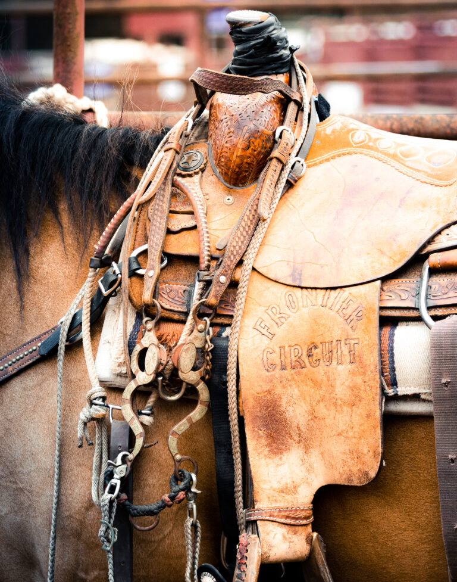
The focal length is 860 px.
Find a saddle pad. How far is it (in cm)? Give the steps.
Position in the image: (393, 355)
Edge pixels: (100, 344), (428, 365)
Apparent size = sqrt((428 - 100)^2 + (365 - 344)^2) = 329 px
Real size: about 47.0 cm
Depth = focal length * real size / apparent size = 860 * 47.0 / 329 = 122.9 cm
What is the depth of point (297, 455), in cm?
123.8
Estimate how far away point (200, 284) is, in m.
1.270
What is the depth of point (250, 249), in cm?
126.9
